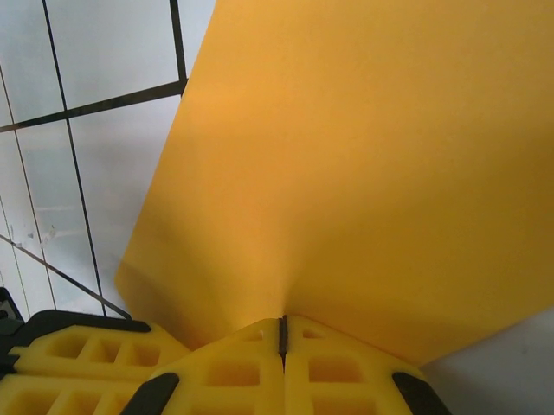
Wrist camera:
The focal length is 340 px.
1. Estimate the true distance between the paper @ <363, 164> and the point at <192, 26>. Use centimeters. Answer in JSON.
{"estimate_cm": 6.4}
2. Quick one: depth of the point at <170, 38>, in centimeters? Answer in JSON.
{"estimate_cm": 10.2}
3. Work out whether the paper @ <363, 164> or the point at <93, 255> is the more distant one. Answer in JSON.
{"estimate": "point at <93, 255>"}
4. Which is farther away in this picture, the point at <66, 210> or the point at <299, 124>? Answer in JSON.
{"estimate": "point at <66, 210>"}
